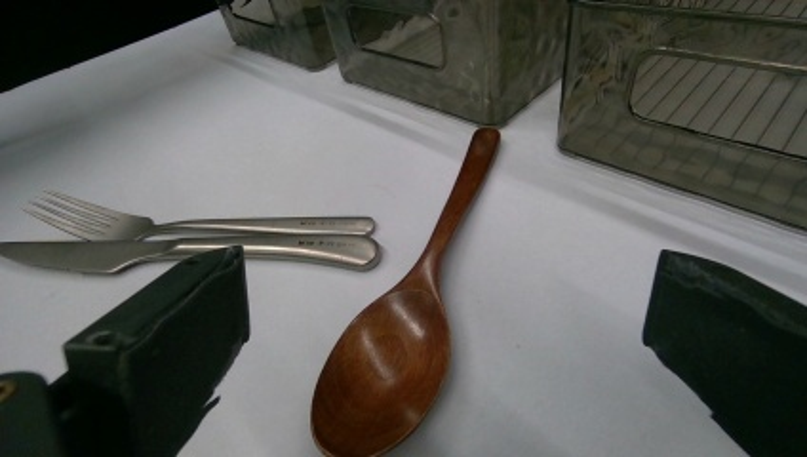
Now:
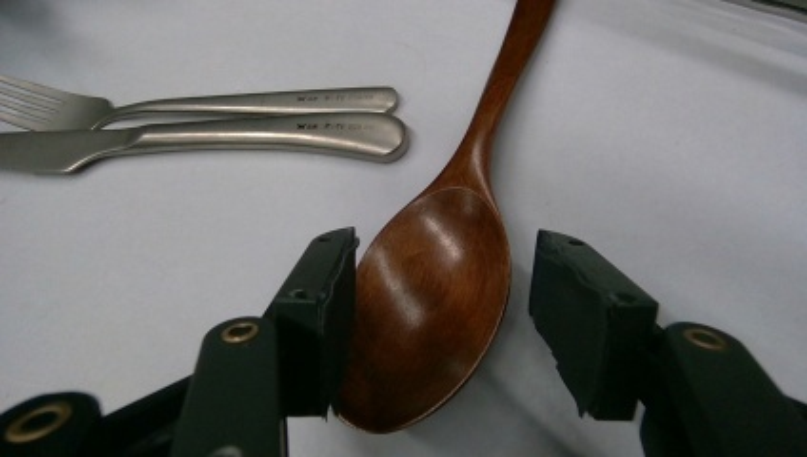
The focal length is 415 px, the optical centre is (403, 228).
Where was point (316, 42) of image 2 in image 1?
[318, 183]
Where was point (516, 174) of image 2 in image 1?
[458, 280]
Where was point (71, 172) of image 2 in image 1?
[114, 272]
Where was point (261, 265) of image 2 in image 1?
[261, 346]
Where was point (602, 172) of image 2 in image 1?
[518, 280]
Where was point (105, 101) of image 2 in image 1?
[149, 220]
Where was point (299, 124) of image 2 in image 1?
[300, 241]
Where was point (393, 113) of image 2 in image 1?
[370, 235]
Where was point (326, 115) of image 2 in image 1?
[320, 235]
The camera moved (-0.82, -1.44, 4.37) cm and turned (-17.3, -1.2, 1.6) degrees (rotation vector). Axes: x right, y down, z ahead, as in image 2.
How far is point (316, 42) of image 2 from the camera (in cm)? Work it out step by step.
Match in image 1: (318, 183)
Lens distortion: small
Corrected for the turn = (318, 183) rotated by (17.3, 1.2, -1.6) degrees = (317, 51)
Shift in y = 51 − 42 = 9 px, too small to triangulate
Depth by eye ≈ 17.5 cm
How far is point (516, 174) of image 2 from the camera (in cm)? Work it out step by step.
Match in image 1: (458, 280)
Lens distortion: small
Corrected for the turn = (458, 280) rotated by (17.3, 1.2, -1.6) degrees = (467, 152)
Shift in x = 467 − 516 = -49 px
Pixels from centre = 467 − 403 = 64 px
Depth = (focal length × move right − pixels from centre × move ahead) / shift = (415 × (-0.82) − 64 × 4.37) / (-49) = (-340.3 − 279.68) / (-49) = -619.98 / (-49) = 12.7 cm
